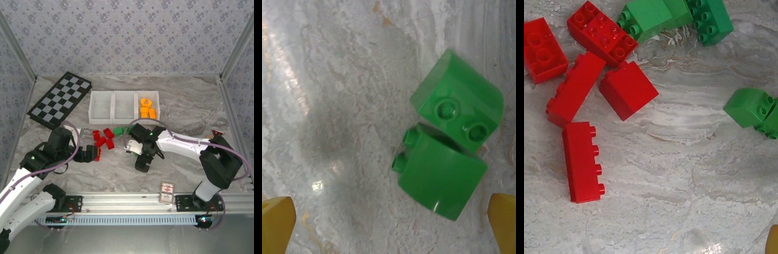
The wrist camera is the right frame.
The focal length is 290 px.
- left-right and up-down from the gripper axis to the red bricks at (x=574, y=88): 3.9 centimeters to the left, 0.3 centimeters up.
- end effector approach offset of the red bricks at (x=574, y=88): 16.2 centimeters.
